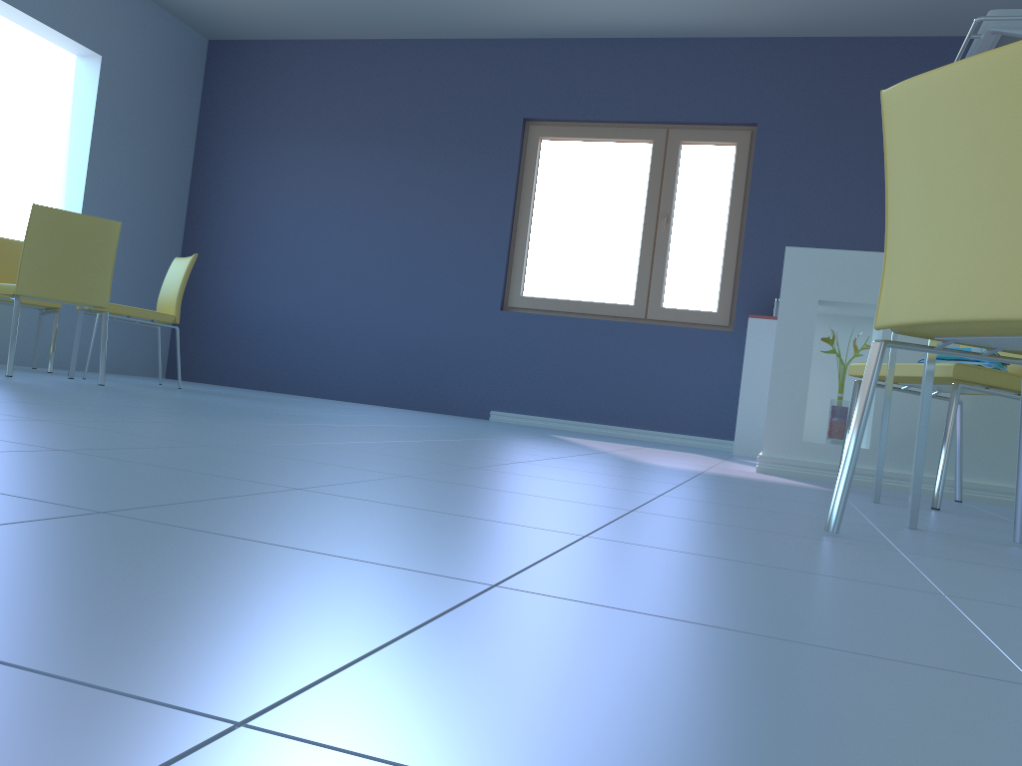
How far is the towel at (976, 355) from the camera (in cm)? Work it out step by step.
Endpoints: (943, 353), (1016, 363)
True span ~ 20.8 cm
Span in pixels = sqrt((1016 - 943)**2 + (363 - 353)**2) = 74 px
Focal length ~ 890 px
Distance = focal length * true span / span in pixels = 890 * 20.8 / 74 = 250.2 cm
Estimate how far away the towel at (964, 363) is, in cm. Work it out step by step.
Endpoints: (918, 361), (1007, 367)
True span ~ 25.2 cm
Span in pixels = sqrt((1007 - 918)**2 + (367 - 361)**2) = 89 px
Distance = focal length * true span / span in pixels = 890 * 25.2 / 89 = 252.0 cm
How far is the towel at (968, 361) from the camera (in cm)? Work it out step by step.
Endpoints: (921, 358), (1007, 366)
True span ~ 24.3 cm
Span in pixels = sqrt((1007 - 921)**2 + (366 - 358)**2) = 86 px
Distance = focal length * true span / span in pixels = 890 * 24.3 / 86 = 251.5 cm
